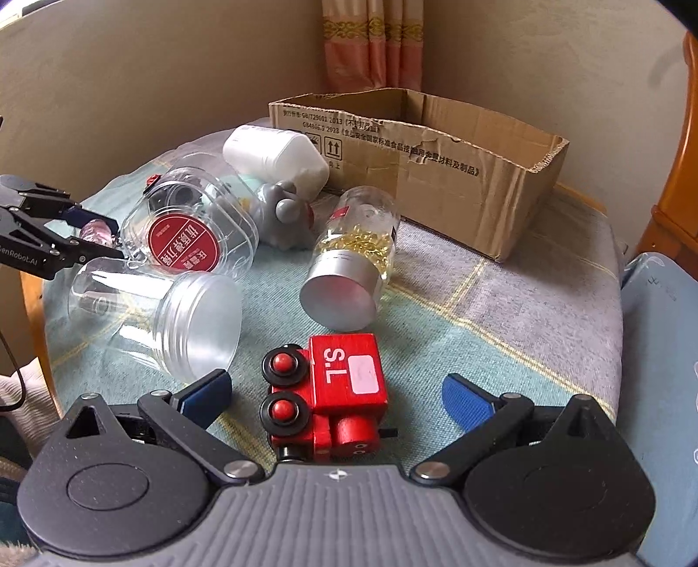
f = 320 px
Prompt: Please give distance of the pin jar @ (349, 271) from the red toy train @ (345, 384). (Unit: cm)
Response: 5.5

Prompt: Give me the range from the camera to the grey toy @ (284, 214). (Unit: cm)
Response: 20.6

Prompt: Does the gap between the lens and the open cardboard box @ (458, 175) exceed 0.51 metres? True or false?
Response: False.

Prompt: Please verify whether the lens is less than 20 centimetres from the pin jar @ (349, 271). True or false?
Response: True.

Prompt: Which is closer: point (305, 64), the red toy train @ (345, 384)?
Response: red toy train @ (345, 384)

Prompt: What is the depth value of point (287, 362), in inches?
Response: 4.9

